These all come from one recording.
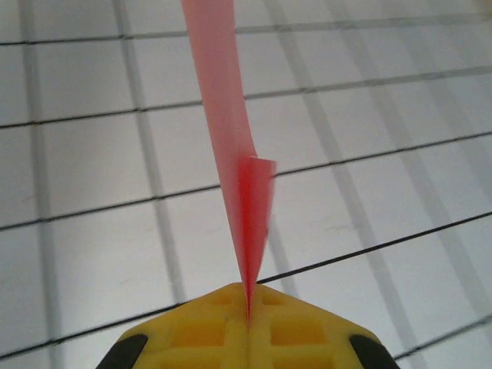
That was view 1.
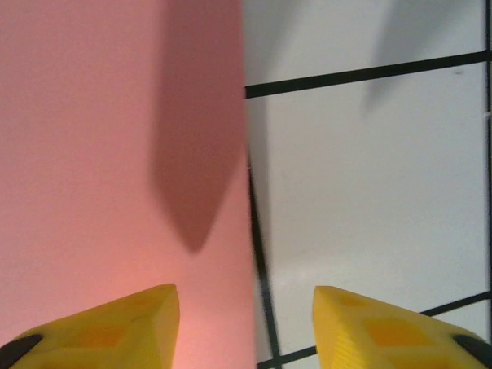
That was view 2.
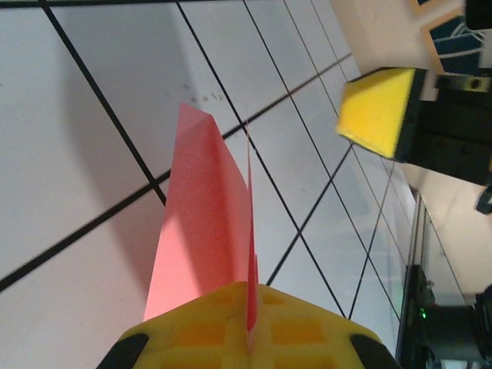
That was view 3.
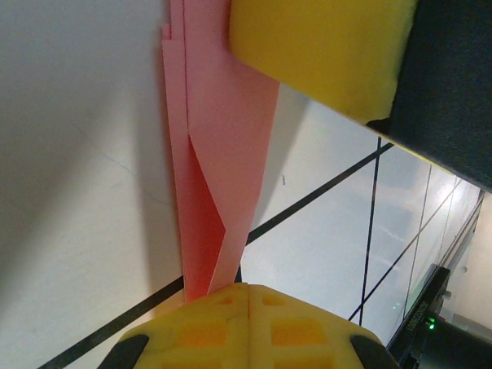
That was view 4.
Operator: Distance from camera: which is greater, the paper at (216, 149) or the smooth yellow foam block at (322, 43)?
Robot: As for the paper at (216, 149) and the smooth yellow foam block at (322, 43), the farther away is the paper.
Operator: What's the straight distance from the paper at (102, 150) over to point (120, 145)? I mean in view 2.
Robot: The Euclidean distance from the paper at (102, 150) to point (120, 145) measures 0.5 centimeters.
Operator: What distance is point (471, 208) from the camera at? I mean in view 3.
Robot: Relative to the camera, point (471, 208) sits at a depth of 62.7 centimeters.
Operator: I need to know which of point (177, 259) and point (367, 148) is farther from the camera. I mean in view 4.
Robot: Of point (177, 259) and point (367, 148), the one sitting further away is point (367, 148).
